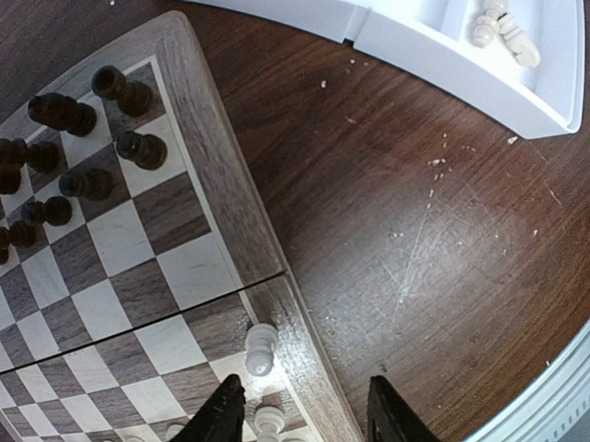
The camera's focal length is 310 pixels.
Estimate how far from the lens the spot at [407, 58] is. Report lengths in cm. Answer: 13.9
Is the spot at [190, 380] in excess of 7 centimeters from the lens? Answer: yes
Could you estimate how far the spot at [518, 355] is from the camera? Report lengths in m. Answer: 0.183
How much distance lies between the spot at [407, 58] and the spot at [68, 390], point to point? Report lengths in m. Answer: 0.280
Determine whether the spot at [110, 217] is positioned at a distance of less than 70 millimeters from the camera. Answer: no
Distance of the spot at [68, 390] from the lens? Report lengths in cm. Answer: 14.0
